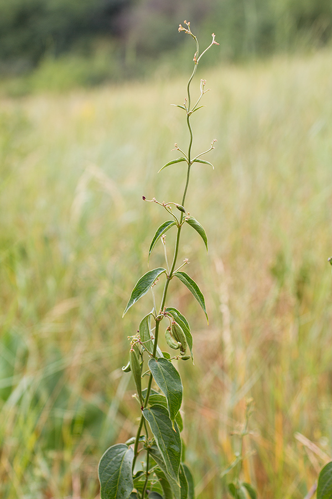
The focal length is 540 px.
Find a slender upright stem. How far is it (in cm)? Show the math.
Pixel: (176, 247)
Edges: (143, 497), (189, 24)
Span in pixels = √((189 - 143)² + (497 - 24)²) = 475 px
Actual span ≈ 41.0 cm
Depth = focal length × actual span / span in pixels = 540 × 41.0 / 475 = 46.6 cm
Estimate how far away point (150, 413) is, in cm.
47.8
